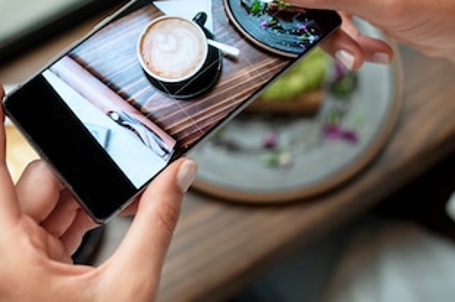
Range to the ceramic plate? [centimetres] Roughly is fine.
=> ~98 cm
